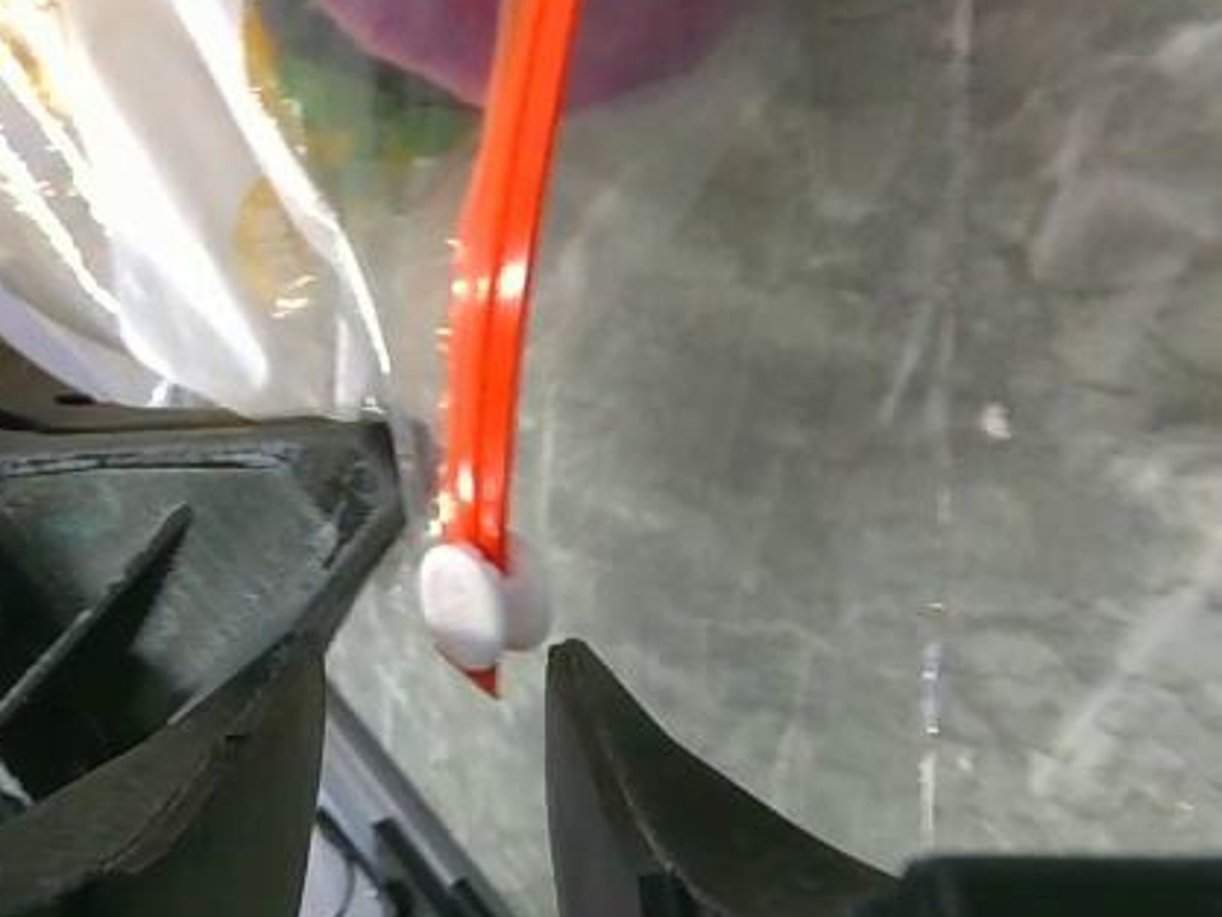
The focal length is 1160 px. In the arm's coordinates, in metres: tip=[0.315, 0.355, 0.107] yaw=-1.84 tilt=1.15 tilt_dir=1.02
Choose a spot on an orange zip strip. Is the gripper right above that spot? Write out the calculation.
Orange zip strip: pixel (502, 209)
Spot straight below the gripper: (968, 495)
Offset right in the image ≈ -0.001 m
Offset up in the image ≈ 0.059 m
Image right, in the arm's axes = (cos(yaw), sin(yaw)) = (cos(-1.84), sin(-1.84)) = (-0.266, -0.964)
Image up, in the arm's axes = (-sin(yaw), cos(yaw)) = (0.964, -0.266)
Move = offset right * image right + offset up * image up = -0.001 * (-0.266, -0.964) + 0.059 * (0.964, -0.266) = (0.057, -0.015) m
Target = tip + move = (0.315, 0.355) + (0.057, -0.015) = (0.372, 0.340) m
Distance to move = sqrt(0.057^2 + (-0.015)^2) = 0.059 m
Lined up (within 0.02 m)? 0.059 >= 0.02, so no
